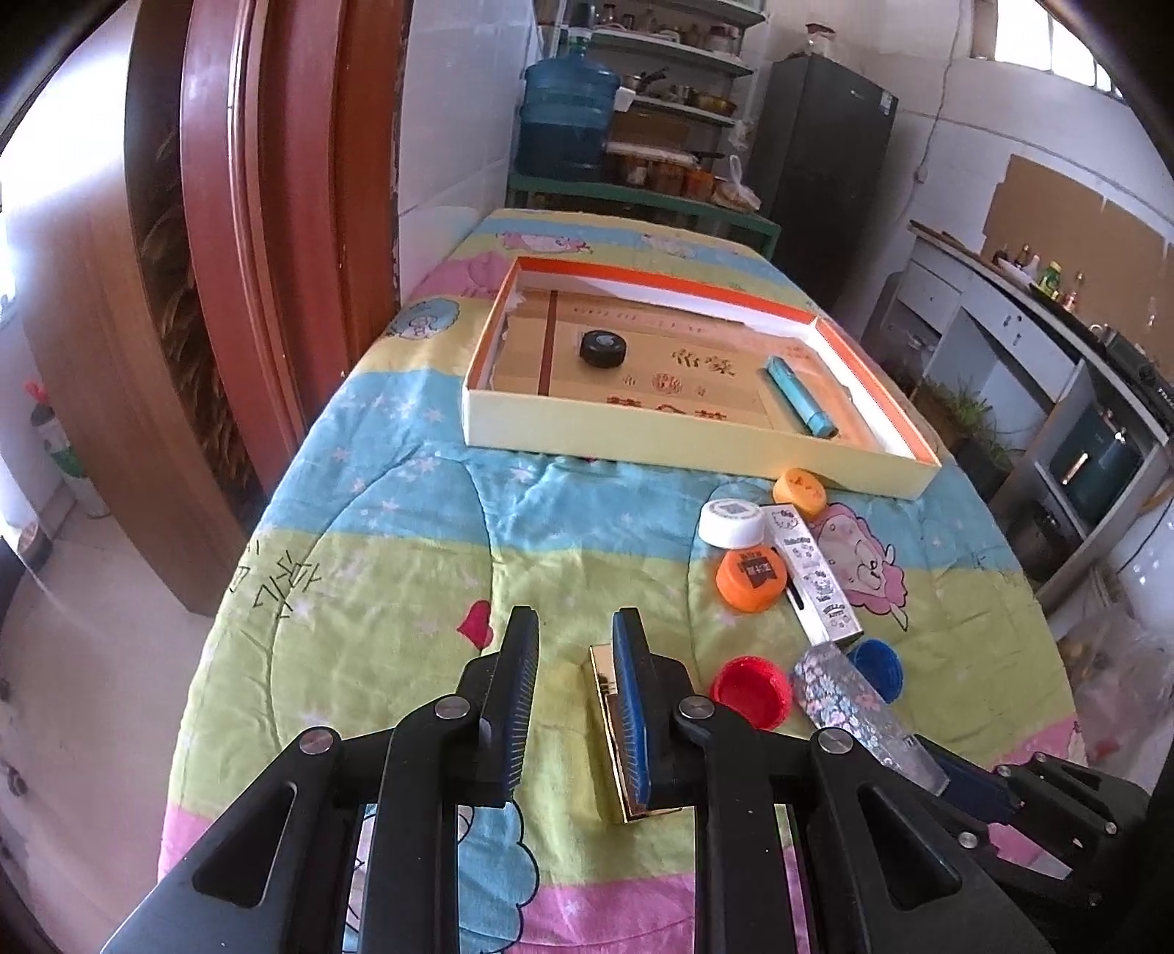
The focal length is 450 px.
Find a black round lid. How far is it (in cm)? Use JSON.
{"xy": [601, 349], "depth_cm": 27.7}
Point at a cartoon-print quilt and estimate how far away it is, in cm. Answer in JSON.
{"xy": [397, 544], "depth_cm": 17.6}
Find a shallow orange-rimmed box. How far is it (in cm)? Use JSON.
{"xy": [540, 422], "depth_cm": 21.3}
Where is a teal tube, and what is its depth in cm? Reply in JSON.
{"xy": [797, 395], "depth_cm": 29.0}
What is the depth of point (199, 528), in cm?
42.6
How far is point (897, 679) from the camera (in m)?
0.150
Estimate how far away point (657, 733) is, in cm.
7.4
